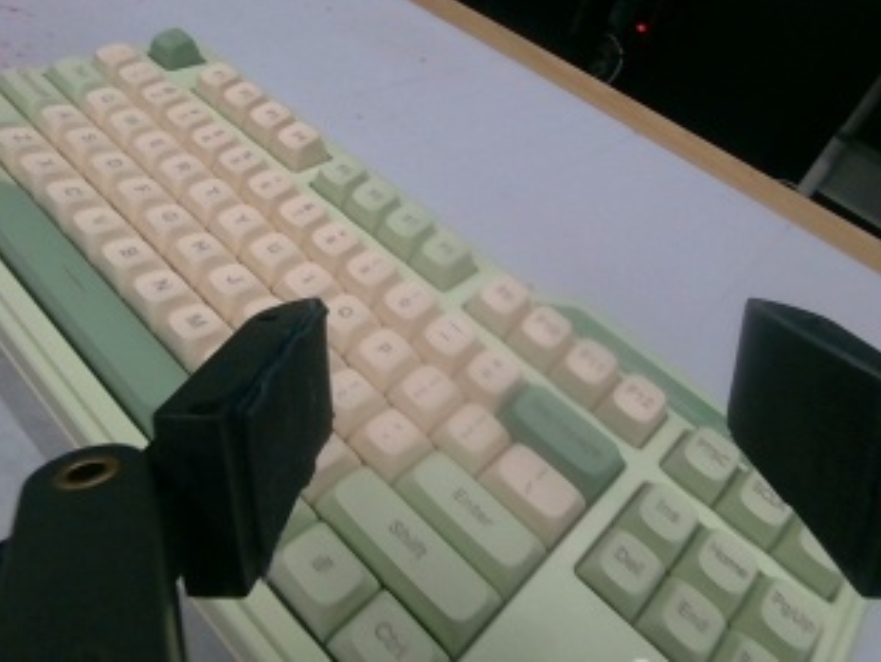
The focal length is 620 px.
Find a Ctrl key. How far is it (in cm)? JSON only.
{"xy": [385, 635], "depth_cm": 13.7}
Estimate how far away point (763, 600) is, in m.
0.159
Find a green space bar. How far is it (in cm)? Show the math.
Pixel: (137, 370)
Edge pixels: (49, 317), (99, 276)
Size in pixels = sqrt((99 - 49)^2 + (317 - 276)^2) = 65 px
True size: about 1.8 cm
Distance from the camera = focal length * true size / size in pixels = 620 * 1.8 / 65 = 17.2 cm
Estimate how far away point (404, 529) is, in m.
0.154
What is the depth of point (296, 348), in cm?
8.4
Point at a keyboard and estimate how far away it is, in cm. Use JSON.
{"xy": [538, 518], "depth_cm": 16.5}
